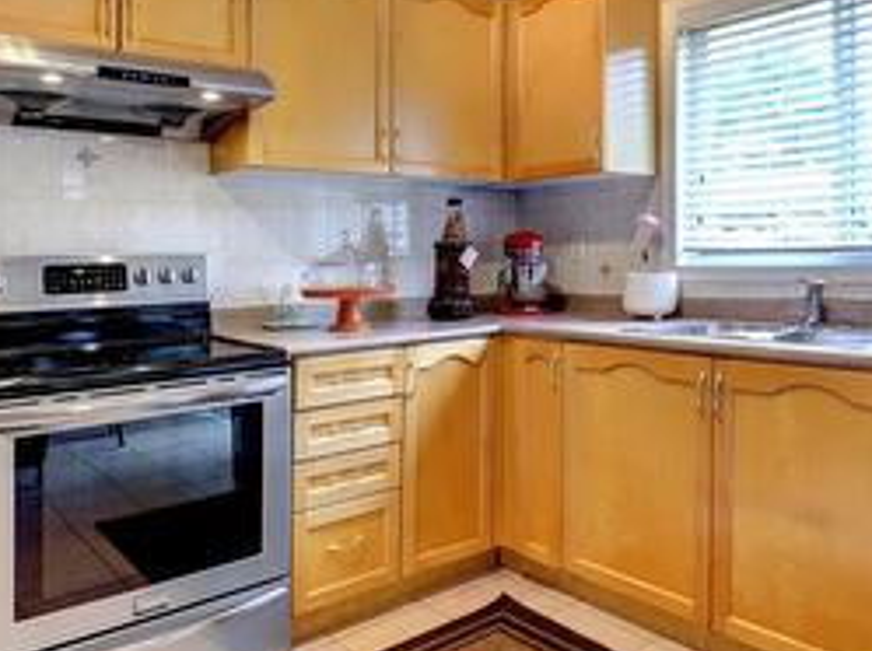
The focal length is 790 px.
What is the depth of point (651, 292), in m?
2.91
